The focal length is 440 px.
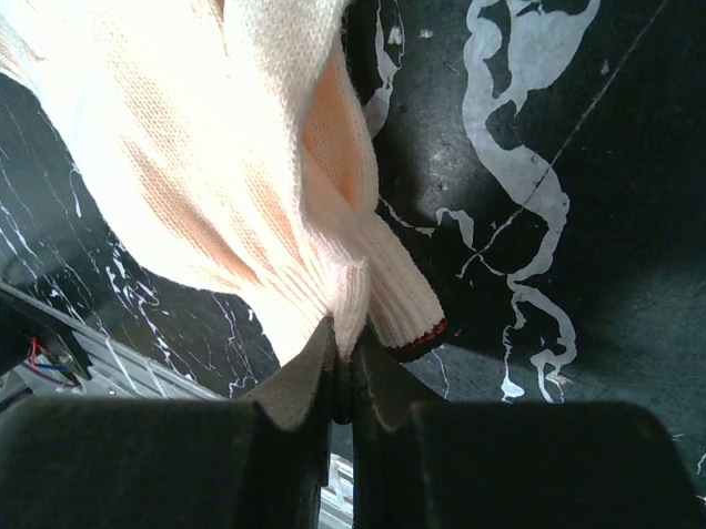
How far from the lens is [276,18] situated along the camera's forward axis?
9.3 cm

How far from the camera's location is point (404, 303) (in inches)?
4.79

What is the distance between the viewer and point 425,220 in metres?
0.12

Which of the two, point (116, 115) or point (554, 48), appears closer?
point (554, 48)

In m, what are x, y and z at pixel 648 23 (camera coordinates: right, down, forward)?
(0.049, -0.040, 0.072)

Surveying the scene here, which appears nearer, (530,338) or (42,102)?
(530,338)

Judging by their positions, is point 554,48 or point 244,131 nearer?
point 554,48

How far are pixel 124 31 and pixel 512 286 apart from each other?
4.98 inches

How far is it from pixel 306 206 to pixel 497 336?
67mm

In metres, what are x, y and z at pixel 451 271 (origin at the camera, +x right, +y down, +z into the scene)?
(0.028, 0.002, 0.123)

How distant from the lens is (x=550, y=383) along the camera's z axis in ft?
0.41

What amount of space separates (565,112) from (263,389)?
81mm

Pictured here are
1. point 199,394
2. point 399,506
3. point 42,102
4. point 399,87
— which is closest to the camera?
point 399,506

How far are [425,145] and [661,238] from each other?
55 millimetres

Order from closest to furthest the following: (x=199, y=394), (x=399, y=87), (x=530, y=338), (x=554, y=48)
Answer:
(x=554, y=48)
(x=399, y=87)
(x=530, y=338)
(x=199, y=394)

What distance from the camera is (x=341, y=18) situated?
0.10 metres

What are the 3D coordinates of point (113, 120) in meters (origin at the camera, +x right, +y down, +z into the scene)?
(-0.074, -0.045, 0.134)

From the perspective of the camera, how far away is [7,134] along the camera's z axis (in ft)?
0.74

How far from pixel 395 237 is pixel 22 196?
25.6 centimetres

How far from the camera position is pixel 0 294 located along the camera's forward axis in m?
0.42

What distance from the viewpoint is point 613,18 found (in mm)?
74

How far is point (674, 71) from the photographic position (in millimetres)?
74

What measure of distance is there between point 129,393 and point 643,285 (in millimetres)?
399
